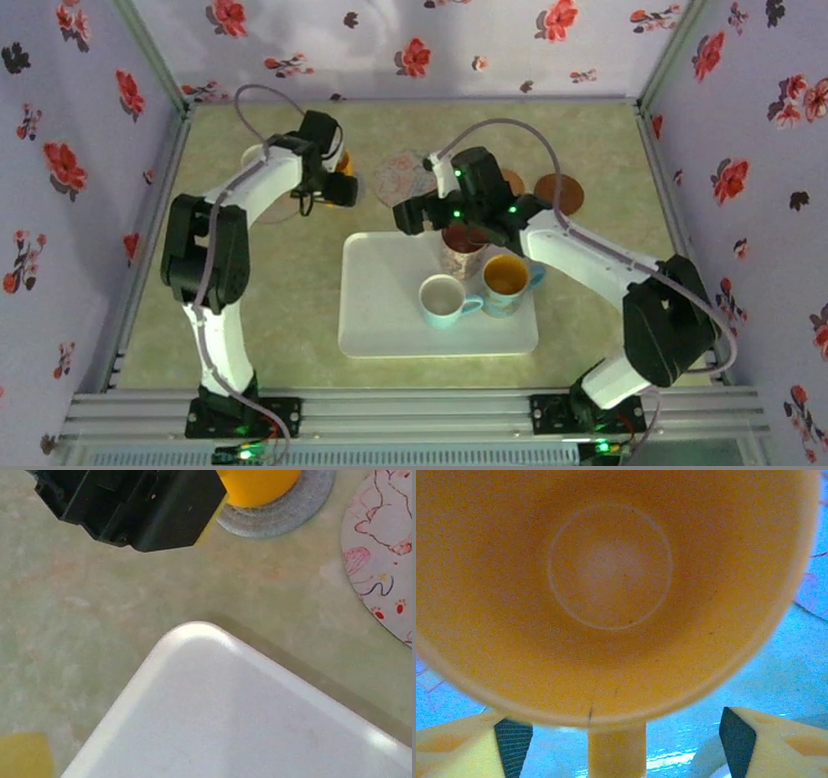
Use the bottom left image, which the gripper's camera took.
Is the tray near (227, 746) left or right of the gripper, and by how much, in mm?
left 16 mm
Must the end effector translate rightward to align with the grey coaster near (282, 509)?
yes
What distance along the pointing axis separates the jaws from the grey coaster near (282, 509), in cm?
24.8 cm
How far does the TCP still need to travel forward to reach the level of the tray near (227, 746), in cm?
12.7 cm
